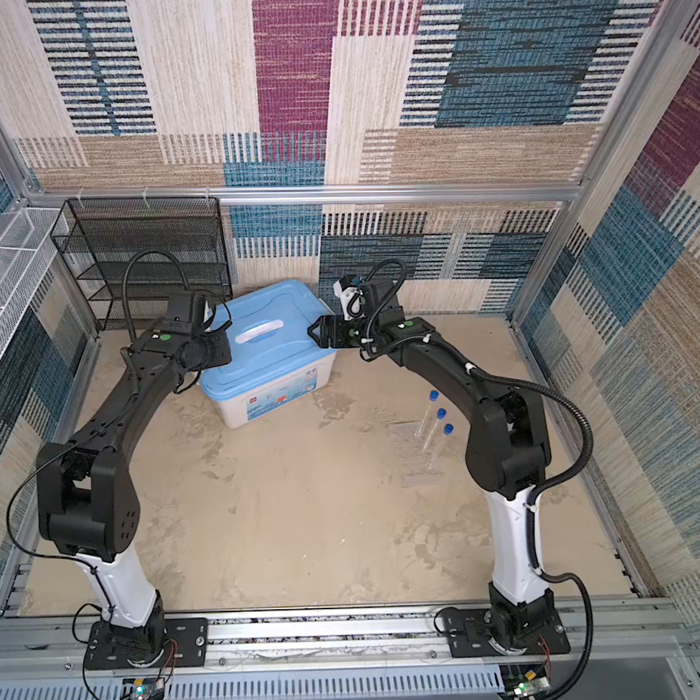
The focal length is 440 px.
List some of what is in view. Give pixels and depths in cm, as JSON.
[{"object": "aluminium base rail", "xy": [385, 657], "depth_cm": 73.0}, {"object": "clear plastic tube rack", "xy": [419, 455], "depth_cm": 92.7}, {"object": "black wire shelf rack", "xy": [133, 255], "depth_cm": 72.6}]
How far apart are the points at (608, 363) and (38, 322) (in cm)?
124.9
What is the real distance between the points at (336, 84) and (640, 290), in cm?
69.1
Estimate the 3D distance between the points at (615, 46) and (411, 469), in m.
0.868
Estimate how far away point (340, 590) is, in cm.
79.7
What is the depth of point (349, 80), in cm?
81.4
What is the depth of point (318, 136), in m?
0.895
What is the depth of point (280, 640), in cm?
75.5
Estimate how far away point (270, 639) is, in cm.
75.7
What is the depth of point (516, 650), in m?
0.713
